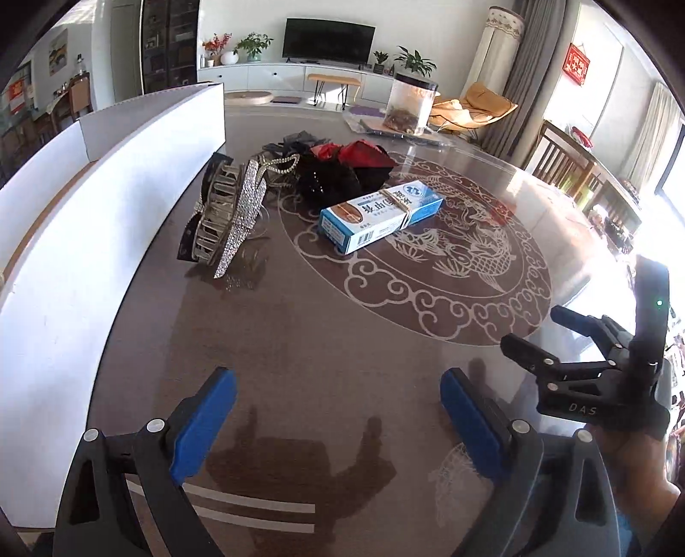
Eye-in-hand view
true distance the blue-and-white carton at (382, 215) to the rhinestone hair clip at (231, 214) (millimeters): 127
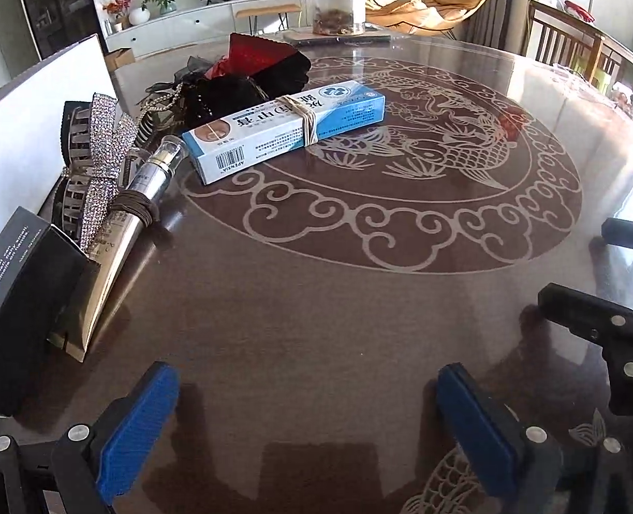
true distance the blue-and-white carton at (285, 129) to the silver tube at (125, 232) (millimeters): 113
